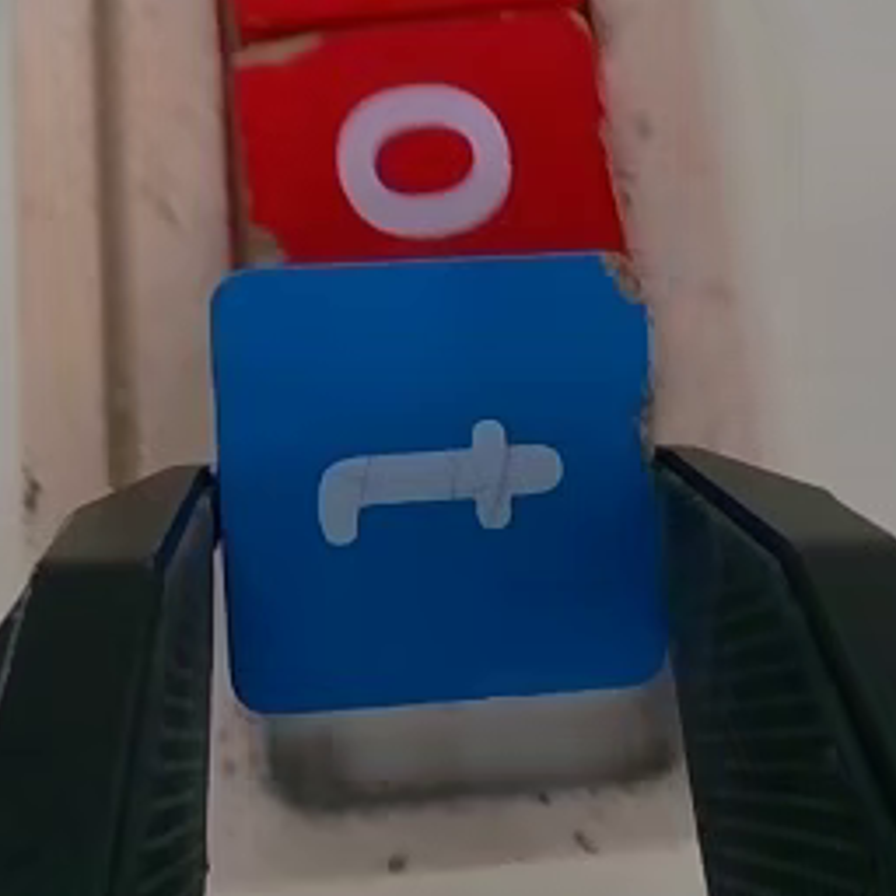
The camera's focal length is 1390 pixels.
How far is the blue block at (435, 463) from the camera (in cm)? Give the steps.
Actual span: about 3.1 cm
Edge pixels: (424, 263), (450, 703)
Span in the image = sqrt((450 - 424)^2 + (703 - 263)^2) = 441 px
Depth = focal length * actual span / span in the image = 1390 * 3.1 / 441 = 9.8 cm
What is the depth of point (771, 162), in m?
0.127
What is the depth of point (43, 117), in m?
0.119
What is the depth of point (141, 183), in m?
0.118
